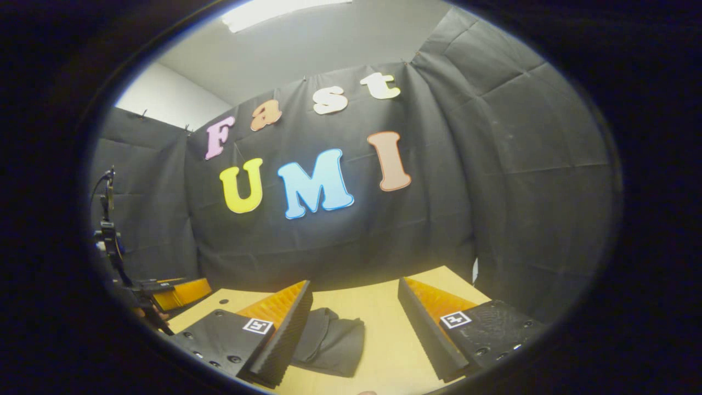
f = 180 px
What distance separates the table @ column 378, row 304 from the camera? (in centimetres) approximately 46.9 cm
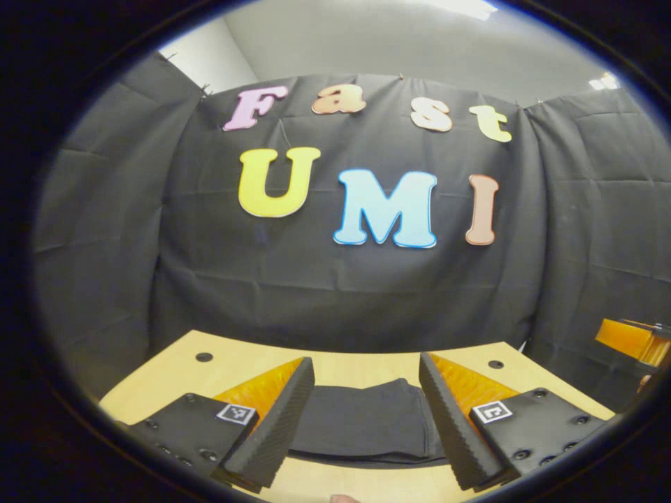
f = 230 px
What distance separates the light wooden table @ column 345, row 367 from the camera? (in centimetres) approximately 60.1 cm
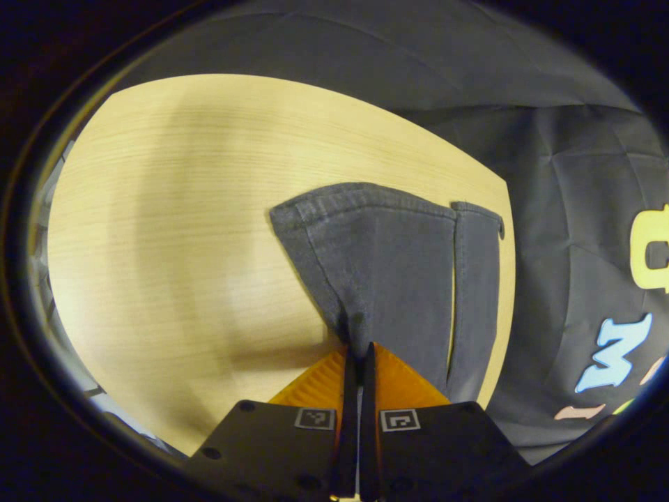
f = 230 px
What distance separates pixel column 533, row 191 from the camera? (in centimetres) approximately 56.7 cm
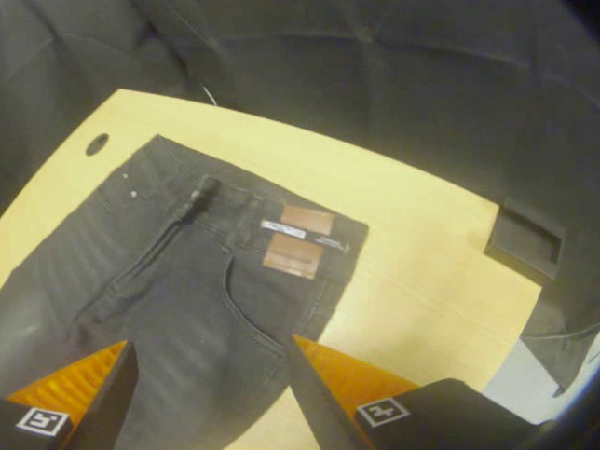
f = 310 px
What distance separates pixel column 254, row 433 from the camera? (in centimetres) approximately 16.5 cm
